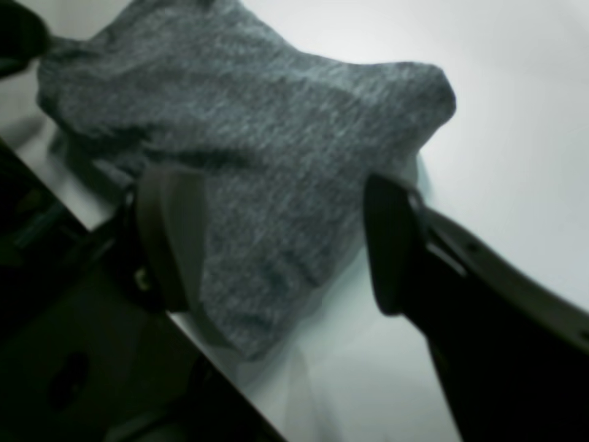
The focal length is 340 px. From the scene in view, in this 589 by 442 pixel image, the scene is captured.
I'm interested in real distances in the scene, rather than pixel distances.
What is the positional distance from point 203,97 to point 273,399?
180mm

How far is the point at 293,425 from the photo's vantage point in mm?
169

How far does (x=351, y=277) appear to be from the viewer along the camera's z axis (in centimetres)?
19.2

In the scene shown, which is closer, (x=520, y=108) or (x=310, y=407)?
(x=310, y=407)

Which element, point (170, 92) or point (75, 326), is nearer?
point (75, 326)

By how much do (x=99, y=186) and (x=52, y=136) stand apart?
0.060m

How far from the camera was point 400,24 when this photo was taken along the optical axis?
0.252m

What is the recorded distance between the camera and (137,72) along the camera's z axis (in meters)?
0.220

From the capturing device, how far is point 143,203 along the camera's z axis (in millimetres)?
75

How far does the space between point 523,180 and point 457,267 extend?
17.6 cm

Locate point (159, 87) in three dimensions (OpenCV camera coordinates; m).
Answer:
(-0.088, -0.087, 0.216)

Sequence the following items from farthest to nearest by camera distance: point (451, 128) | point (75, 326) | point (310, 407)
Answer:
point (451, 128) → point (310, 407) → point (75, 326)

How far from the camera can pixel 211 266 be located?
0.177 meters

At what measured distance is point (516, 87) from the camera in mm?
229

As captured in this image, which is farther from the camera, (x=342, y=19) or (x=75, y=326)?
(x=342, y=19)

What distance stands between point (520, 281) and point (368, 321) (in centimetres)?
12.8

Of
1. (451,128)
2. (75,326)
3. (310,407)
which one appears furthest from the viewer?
(451,128)

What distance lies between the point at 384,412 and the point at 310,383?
0.128 ft

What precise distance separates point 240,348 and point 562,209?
0.657 ft

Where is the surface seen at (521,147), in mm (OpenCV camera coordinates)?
(142, -46, 214)

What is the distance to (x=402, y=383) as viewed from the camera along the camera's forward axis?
6.82 inches

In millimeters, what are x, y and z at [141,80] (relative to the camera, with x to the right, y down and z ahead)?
(-101, -92, 218)

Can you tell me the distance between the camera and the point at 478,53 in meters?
0.240
